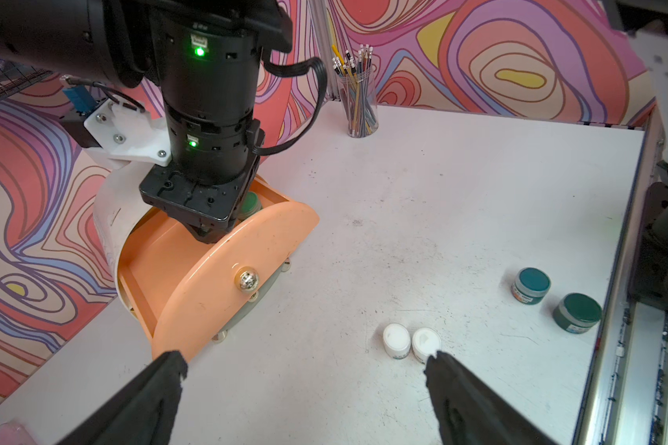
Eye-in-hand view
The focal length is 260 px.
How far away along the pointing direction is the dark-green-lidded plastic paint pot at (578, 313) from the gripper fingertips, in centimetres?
Approximately 15.7 cm.
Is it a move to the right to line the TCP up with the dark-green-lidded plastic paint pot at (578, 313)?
yes
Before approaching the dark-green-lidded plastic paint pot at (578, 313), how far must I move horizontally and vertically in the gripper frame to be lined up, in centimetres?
31.0 cm to the right and 13.7 cm down.
